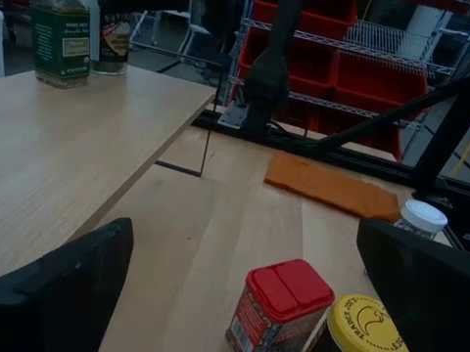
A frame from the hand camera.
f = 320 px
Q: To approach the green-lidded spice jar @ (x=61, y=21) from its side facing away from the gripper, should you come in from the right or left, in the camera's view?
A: left
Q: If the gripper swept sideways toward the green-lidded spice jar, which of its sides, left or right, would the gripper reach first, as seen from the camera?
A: right
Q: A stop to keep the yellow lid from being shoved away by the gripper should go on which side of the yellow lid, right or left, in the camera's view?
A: right
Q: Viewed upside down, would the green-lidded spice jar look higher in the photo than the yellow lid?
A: no
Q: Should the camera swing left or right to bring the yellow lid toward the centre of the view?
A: right
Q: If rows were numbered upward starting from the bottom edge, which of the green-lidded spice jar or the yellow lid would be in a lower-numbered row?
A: the yellow lid
